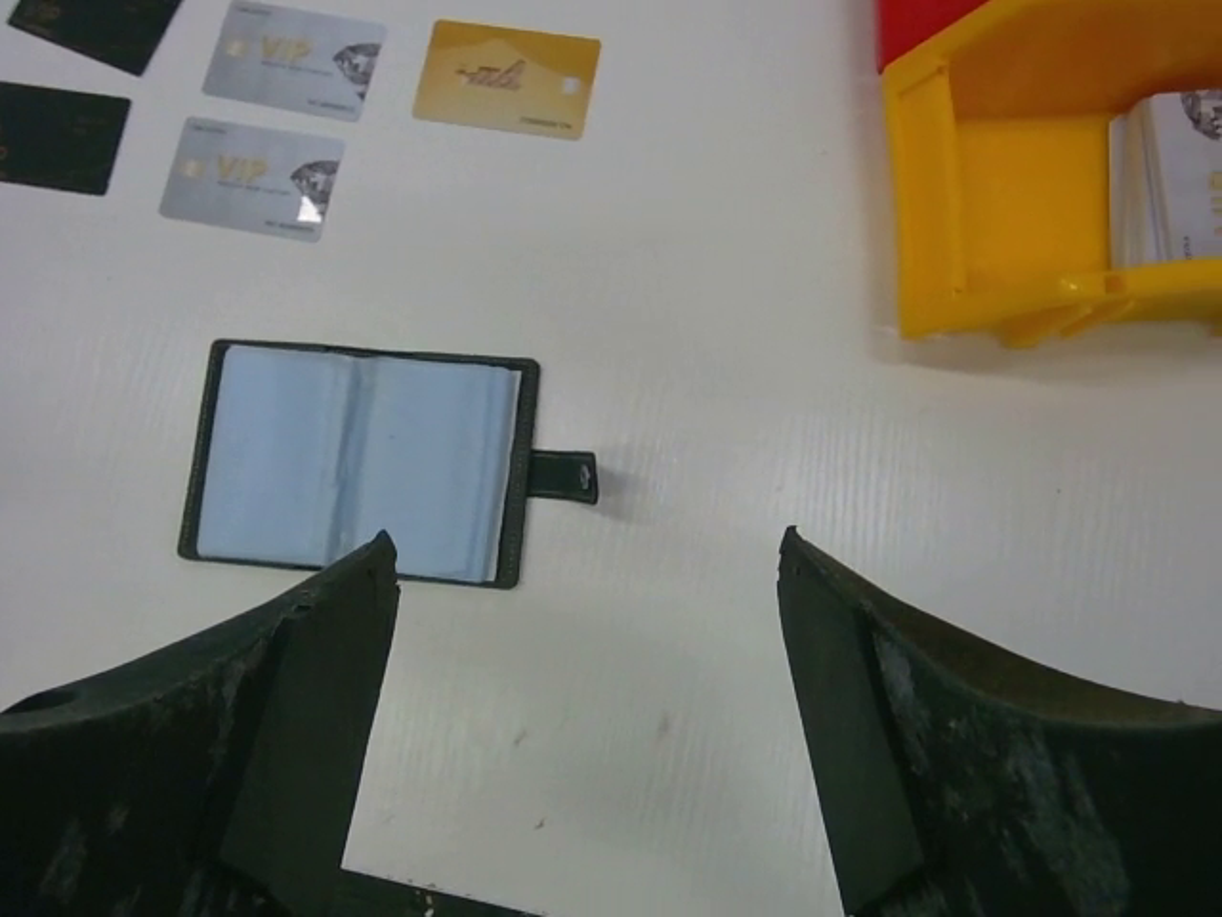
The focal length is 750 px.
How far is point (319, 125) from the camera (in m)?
0.368
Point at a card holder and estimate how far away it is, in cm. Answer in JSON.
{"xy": [329, 447], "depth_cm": 33.9}
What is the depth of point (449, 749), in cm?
32.3
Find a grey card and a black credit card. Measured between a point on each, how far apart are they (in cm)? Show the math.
Grey card: pixel (256, 180), depth ≈ 36.7 cm
Black credit card: pixel (62, 134), depth ≈ 37.8 cm
Offset across the image ≈ 10.9 cm
Depth offset = 37.8 - 36.7 = 1.1 cm
Distance = √(offset across the image² + depth offset²) = √(10.9² + 1.1²) = 11.0 cm
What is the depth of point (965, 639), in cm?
9.4
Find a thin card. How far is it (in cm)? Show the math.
Pixel: (493, 77)
Edge pixels: (425, 68), (590, 90)
Apparent span = √((590 - 425)² + (90 - 68)²) = 166 px
True span ≈ 8.3 cm
Depth = focal length · true span / apparent span = 750 · 8.3 / 166 = 37.5 cm
